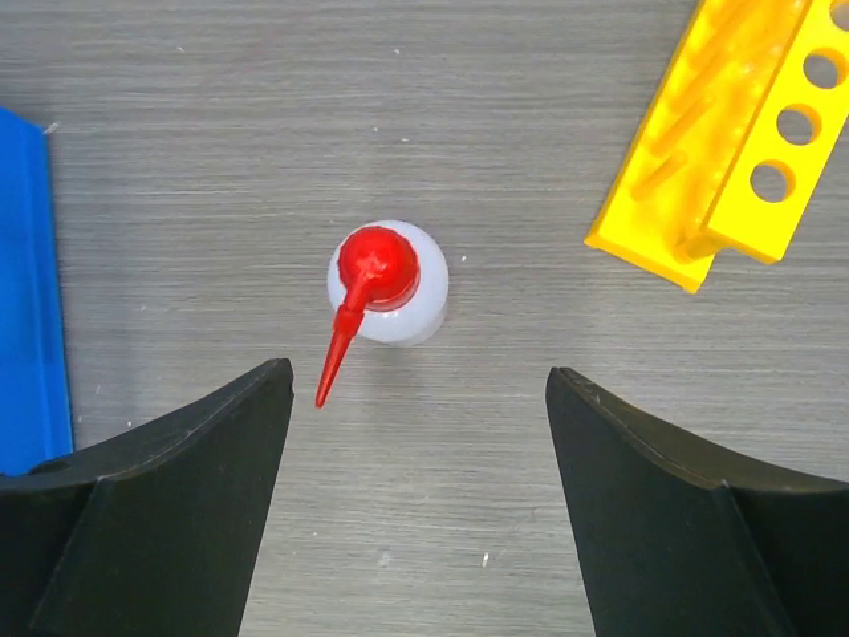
To move the yellow holed rack at (682, 205) away from the middle of the image, do I slide it left or right?
right
Swinging the camera left or right would put the yellow holed rack at (682, 205) closer to the centre of view. Which is it?
right
Would turning the camera to the left make the blue tray at (36, 434) drift toward the edge of the frame?
no
